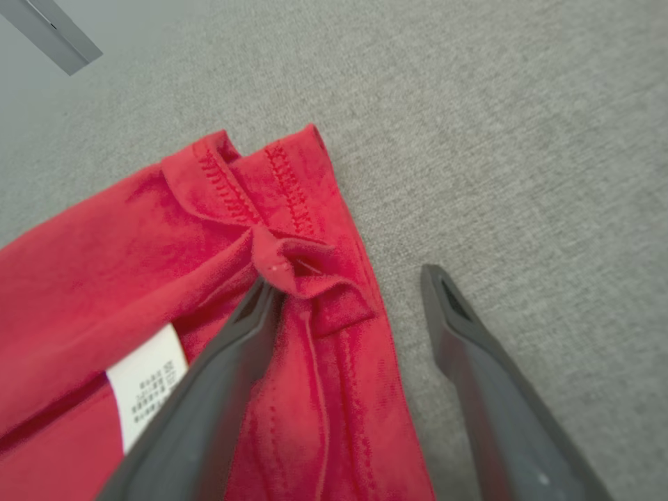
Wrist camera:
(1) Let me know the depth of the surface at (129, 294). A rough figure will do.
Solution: about 12 cm
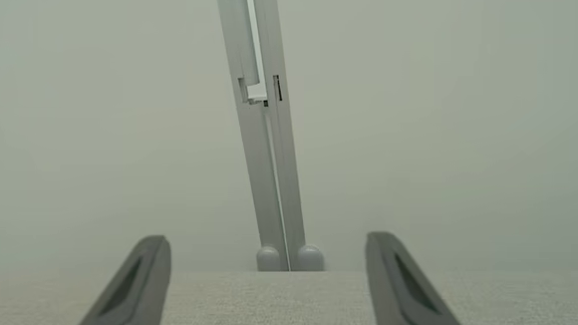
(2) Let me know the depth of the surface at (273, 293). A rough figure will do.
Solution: about 42 cm
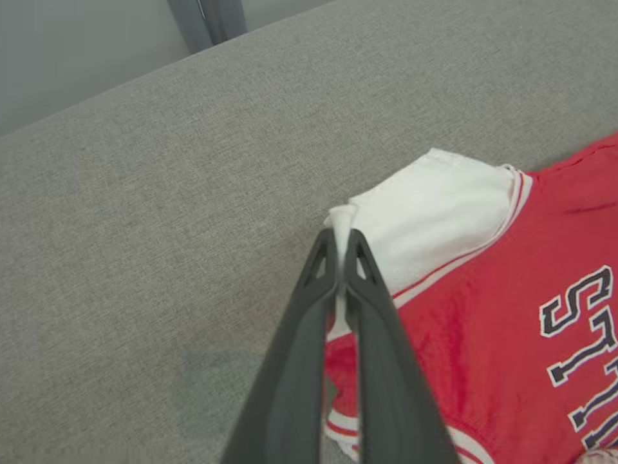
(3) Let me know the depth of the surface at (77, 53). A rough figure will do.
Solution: about 46 cm
